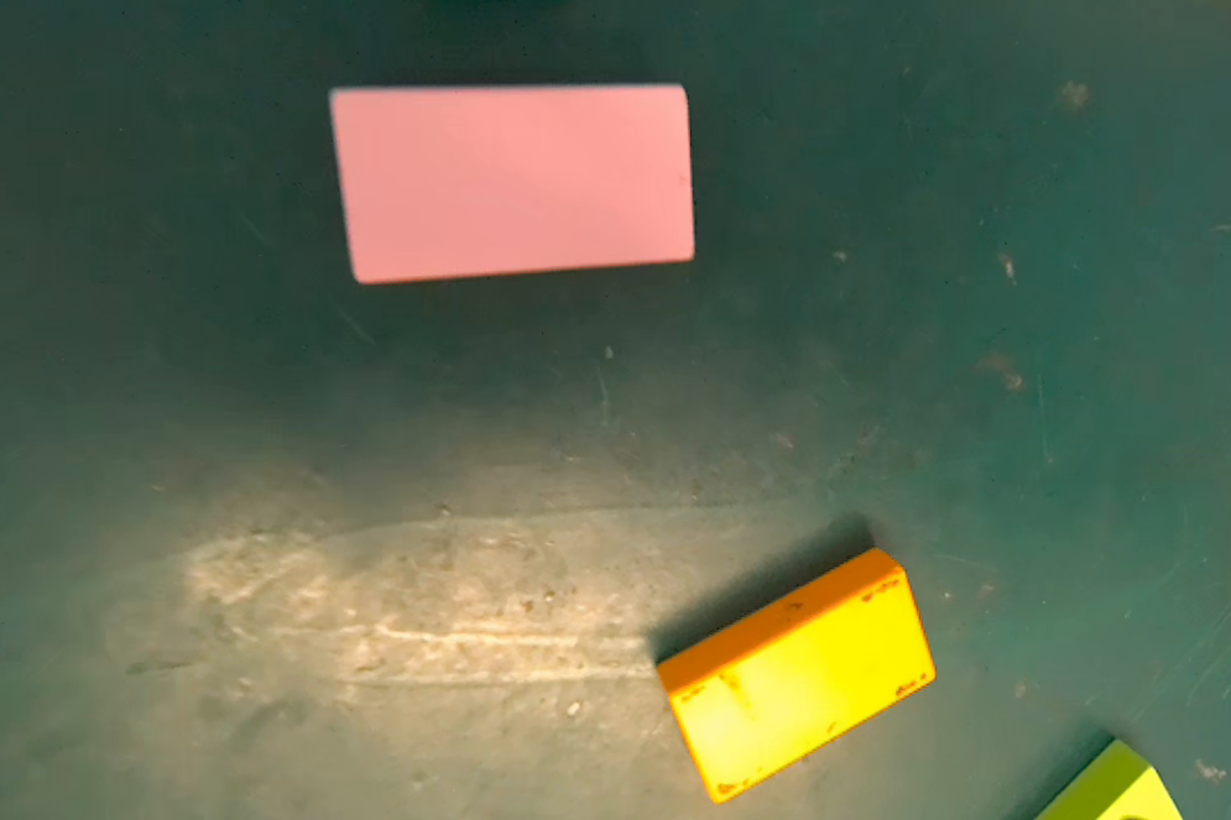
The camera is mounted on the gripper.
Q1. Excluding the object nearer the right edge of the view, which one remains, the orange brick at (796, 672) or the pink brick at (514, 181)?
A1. The pink brick.

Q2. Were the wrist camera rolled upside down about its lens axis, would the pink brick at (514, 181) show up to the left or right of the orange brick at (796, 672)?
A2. Right.

